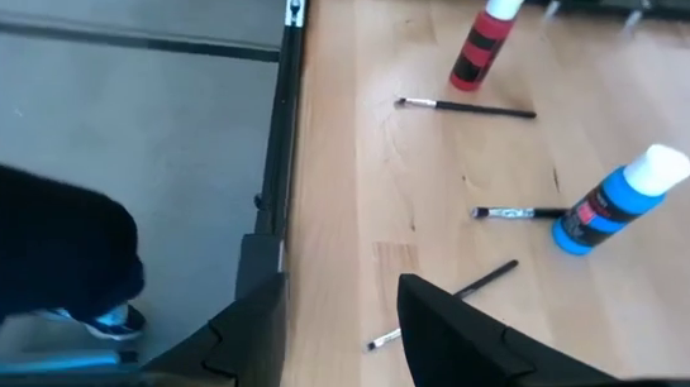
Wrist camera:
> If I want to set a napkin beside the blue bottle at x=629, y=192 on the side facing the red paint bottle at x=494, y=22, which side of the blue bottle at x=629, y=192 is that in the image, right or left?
Left.
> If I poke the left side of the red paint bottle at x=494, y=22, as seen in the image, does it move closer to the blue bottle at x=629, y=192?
Yes.
